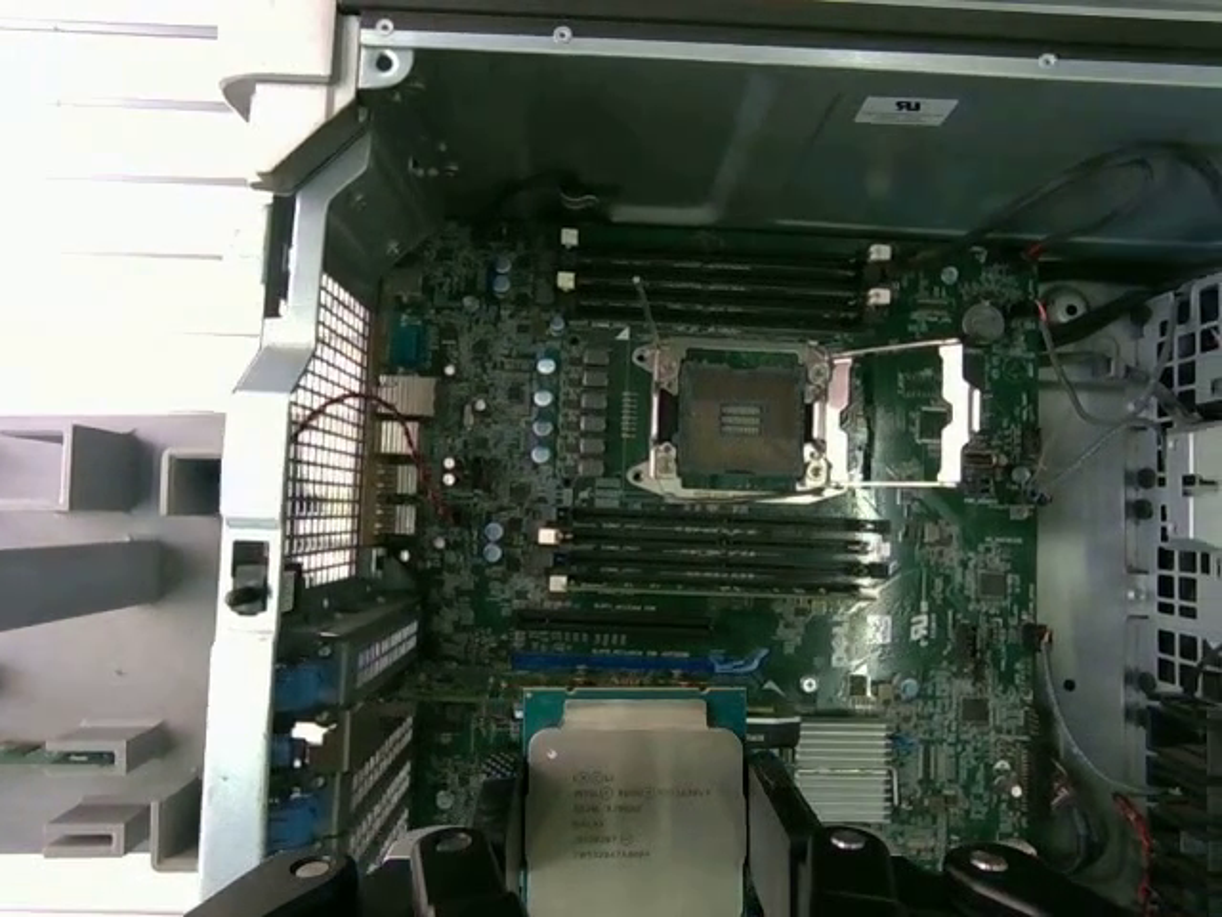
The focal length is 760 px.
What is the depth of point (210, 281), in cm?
37.4
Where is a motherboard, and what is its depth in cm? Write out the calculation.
Position in the image: (736, 459)
Edge pixels: (377, 533), (1034, 553)
Apparent span = √((1034 - 377)² + (553 - 533)²) = 657 px
True span ≈ 30.4 cm
Distance = focal length · true span / apparent span = 760 · 30.4 / 657 = 35.2 cm
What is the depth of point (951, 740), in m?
0.35
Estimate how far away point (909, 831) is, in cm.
34.4
